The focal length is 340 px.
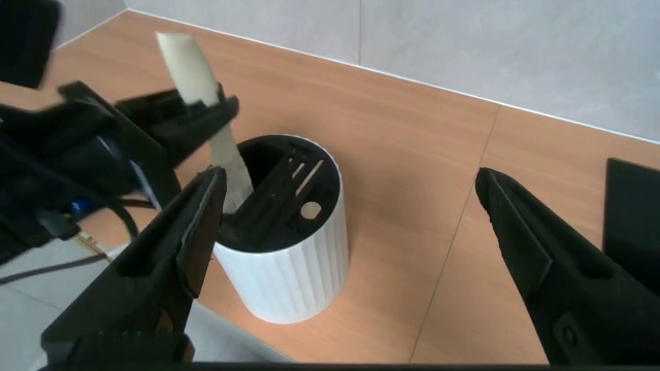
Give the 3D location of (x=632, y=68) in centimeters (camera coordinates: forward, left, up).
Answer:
(51.8, -46.8, 17.8)

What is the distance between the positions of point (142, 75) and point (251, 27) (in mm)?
288

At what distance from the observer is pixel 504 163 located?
55.5 cm

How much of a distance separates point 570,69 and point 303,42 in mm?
526

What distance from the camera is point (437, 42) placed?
2.062ft

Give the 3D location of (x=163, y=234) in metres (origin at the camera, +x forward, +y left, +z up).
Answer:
(0.093, 0.046, -0.014)

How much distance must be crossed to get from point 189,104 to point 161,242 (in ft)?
0.670

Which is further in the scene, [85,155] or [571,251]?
[85,155]

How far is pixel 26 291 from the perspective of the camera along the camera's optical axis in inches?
39.92

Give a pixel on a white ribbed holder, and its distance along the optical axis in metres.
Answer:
(294, 273), 0.331 metres

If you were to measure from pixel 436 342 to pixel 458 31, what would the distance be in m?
0.509

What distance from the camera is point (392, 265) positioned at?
18.28 inches

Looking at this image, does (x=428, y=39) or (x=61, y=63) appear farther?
(x=61, y=63)

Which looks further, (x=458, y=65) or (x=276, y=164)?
(x=458, y=65)

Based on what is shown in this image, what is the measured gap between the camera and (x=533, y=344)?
389 millimetres

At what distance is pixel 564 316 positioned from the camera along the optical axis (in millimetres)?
80

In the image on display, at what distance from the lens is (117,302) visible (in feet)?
0.230

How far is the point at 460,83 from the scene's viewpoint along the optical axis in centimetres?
66.8
